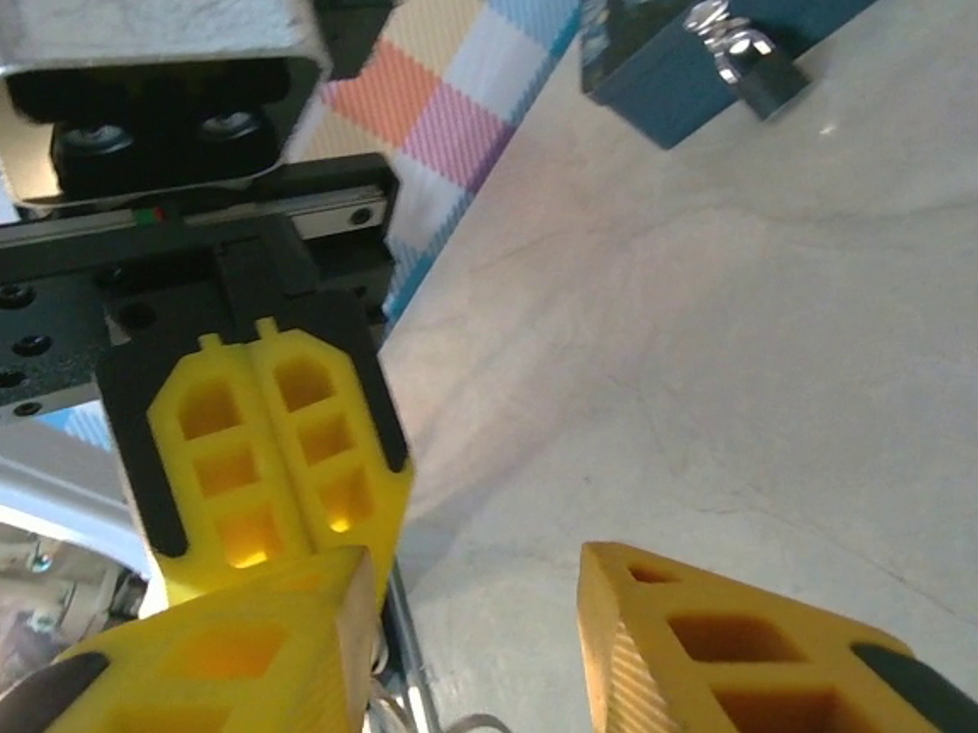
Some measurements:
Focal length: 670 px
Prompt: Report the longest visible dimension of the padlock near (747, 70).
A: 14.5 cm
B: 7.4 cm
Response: B: 7.4 cm

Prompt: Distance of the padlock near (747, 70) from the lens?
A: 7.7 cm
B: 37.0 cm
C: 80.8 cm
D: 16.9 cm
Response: B: 37.0 cm

